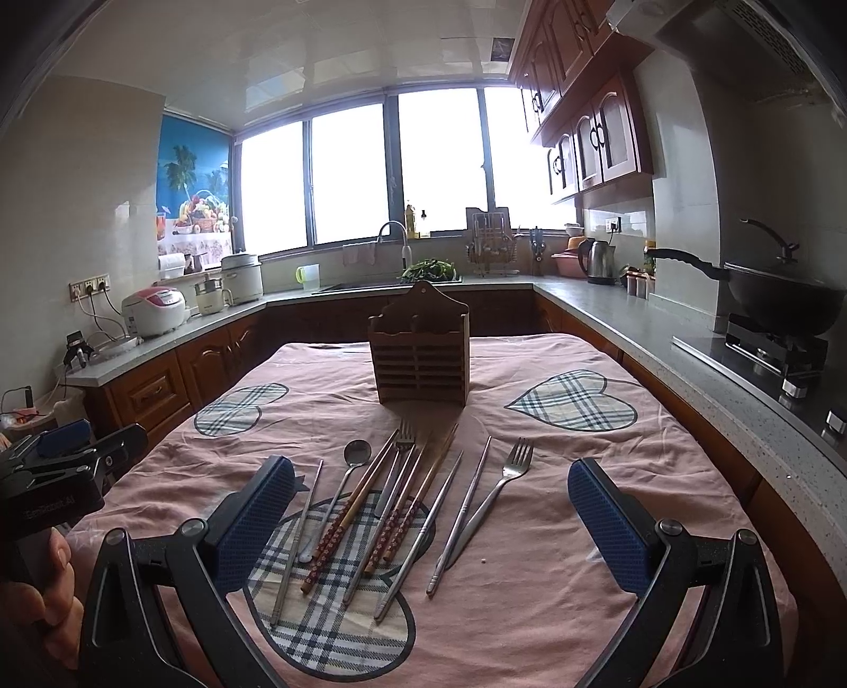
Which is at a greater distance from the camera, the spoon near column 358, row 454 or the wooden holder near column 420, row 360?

The wooden holder is the farther one.

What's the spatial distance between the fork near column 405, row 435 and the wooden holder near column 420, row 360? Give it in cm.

12.1 centimetres

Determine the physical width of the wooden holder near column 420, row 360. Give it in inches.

Somewhere near 6.0 inches.

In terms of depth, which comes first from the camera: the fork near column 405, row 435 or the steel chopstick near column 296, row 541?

That's the steel chopstick.

